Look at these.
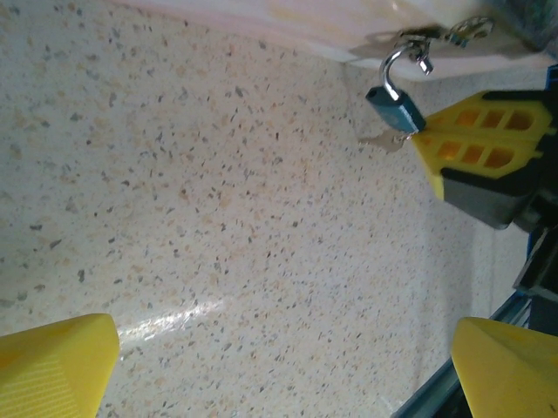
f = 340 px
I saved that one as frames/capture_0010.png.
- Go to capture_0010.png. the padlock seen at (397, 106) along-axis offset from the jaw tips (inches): 4.0
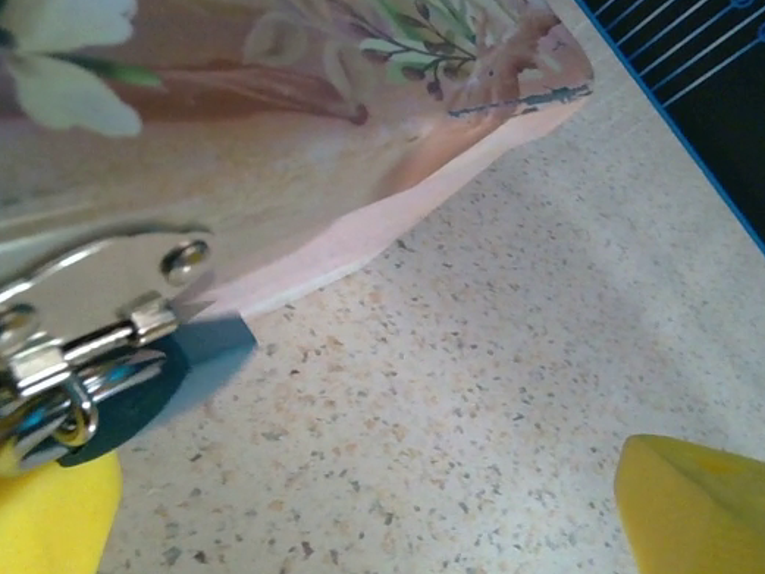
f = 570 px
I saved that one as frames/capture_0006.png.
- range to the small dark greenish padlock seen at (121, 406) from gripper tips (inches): 1.6
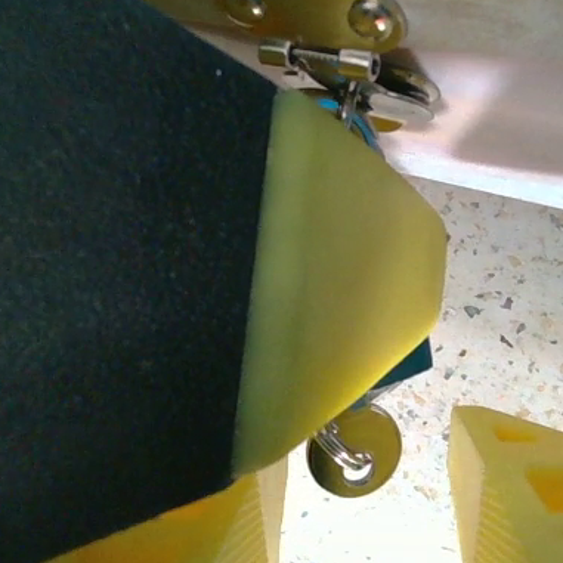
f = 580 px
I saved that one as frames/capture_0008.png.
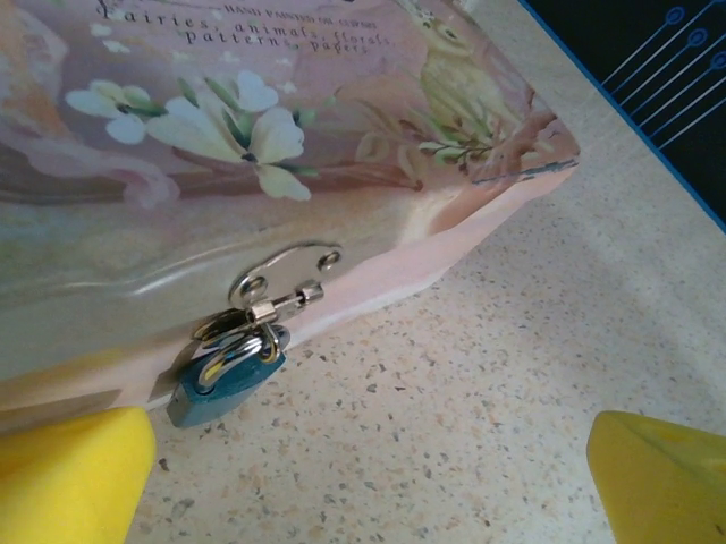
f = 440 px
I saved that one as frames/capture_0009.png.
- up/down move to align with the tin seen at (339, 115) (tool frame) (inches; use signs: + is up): +2.4
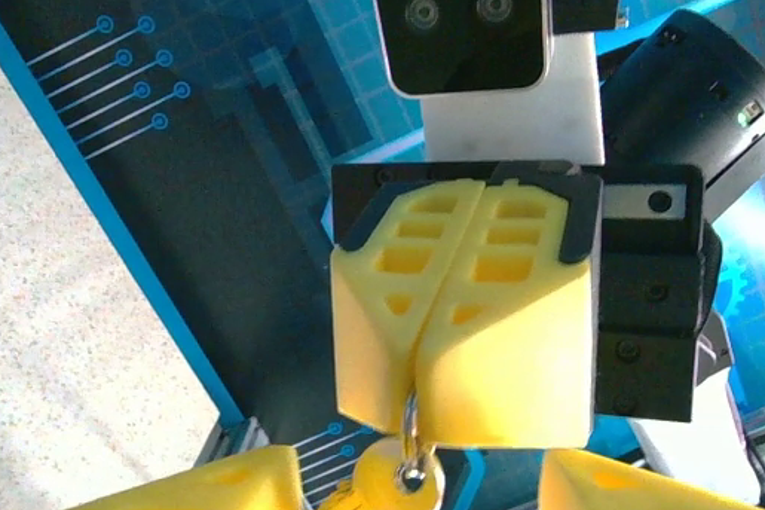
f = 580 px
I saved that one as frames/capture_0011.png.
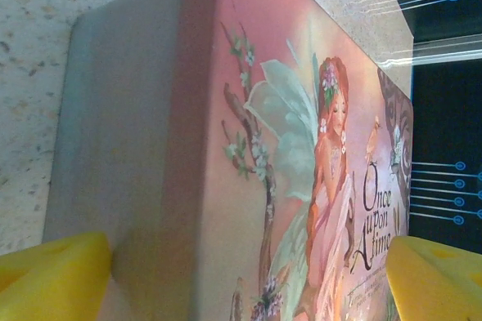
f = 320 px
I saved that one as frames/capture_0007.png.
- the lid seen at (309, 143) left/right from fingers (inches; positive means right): +0.8
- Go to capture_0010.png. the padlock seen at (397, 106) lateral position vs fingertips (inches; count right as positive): +2.1
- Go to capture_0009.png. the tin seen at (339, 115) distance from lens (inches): 3.6
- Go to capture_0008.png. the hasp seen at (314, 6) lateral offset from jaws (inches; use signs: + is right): -0.3
